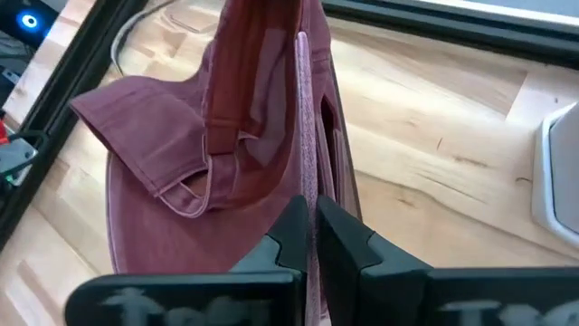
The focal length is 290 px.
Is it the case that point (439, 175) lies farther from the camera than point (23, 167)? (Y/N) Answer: N
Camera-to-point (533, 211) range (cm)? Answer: 20.0 cm
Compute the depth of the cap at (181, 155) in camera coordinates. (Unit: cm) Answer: 21.5 cm
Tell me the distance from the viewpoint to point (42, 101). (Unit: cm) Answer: 40.5 cm
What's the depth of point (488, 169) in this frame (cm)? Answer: 21.5 cm
